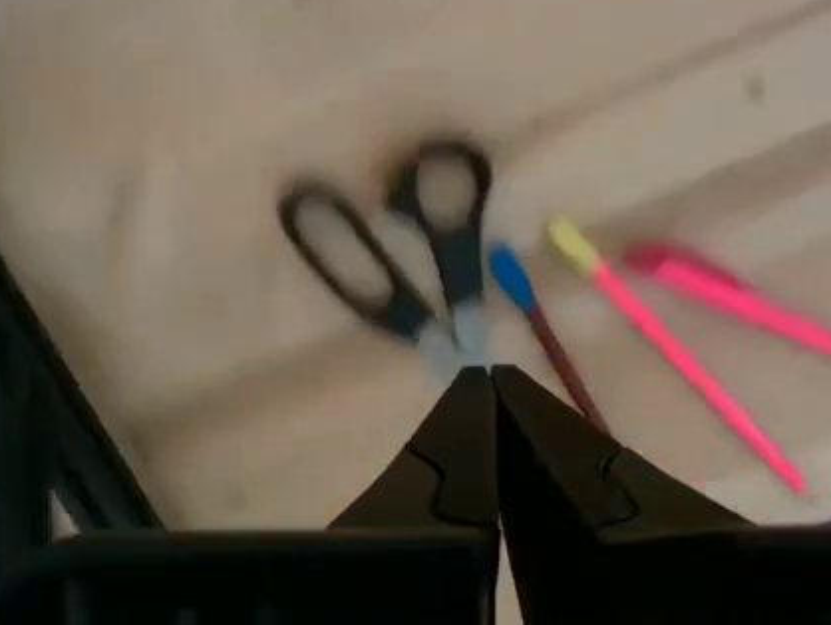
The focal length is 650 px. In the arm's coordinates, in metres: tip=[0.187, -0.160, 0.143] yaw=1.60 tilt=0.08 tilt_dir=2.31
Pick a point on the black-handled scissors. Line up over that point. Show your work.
Black-handled scissors: at (460, 267)
Going straight down, the gripper lands at: (428, 212)
Offset right in the image ≈ 0.012 m
Offset up in the image ≈ -0.021 m
Image right, in the arm's axes = (cos(yaw), sin(yaw)) = (cos(1.60), sin(1.60)) = (-0.029, 1.000)
Image up, in the arm's axes = (-sin(yaw), cos(yaw)) = (-1.000, -0.029)
Move = offset right · image right + offset up · image up = 0.012 · (-0.029, 1.000) + (-0.021) · (-1.000, -0.029) = (0.021, 0.013) m
Target = tip + move = (0.187, -0.160) + (0.021, 0.013) = (0.208, -0.147) m
Distance to move = √(0.021² + 0.013²) = 0.025 m
Lined up before the move (within 0.02 m)? 0.025 ≥ 0.02, so no
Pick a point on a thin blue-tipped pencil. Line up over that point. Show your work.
Thin blue-tipped pencil: at (535, 319)
Going straight down, the gripper lands at: (428, 212)
Offset right in the image ≈ 0.043 m
Offset up in the image ≈ -0.044 m
Image right, in the arm's axes = (cos(yaw), sin(yaw)) = (cos(1.60), sin(1.60)) = (-0.029, 1.000)
Image up, in the arm's axes = (-sin(yaw), cos(yaw)) = (-1.000, -0.029)
Move = offset right · image right + offset up · image up = 0.043 · (-0.029, 1.000) + (-0.044) · (-1.000, -0.029) = (0.043, 0.044) m
Target = tip + move = (0.187, -0.160) + (0.043, 0.044) = (0.230, -0.116) m
Distance to move = √(0.043² + 0.044²) = 0.062 m
Lined up before the move (within 0.02 m)? 0.062 ≥ 0.02, so no
